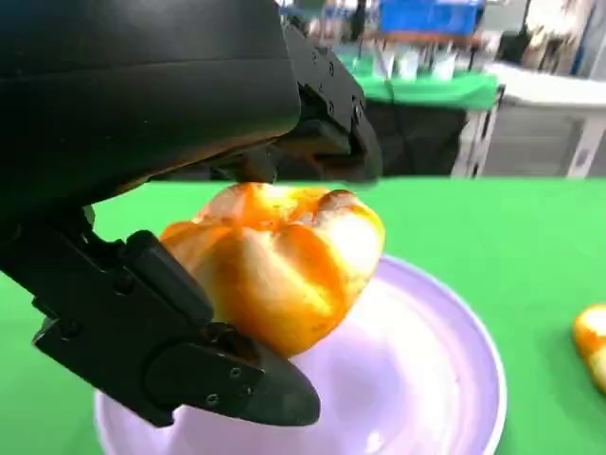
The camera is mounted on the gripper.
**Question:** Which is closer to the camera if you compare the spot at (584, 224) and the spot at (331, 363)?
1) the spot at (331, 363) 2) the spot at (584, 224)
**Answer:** 1) the spot at (331, 363)

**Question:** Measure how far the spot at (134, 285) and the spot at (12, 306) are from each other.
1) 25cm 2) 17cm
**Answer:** 1) 25cm

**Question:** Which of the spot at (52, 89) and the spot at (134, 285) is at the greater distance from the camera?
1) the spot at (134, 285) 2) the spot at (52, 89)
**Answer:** 1) the spot at (134, 285)

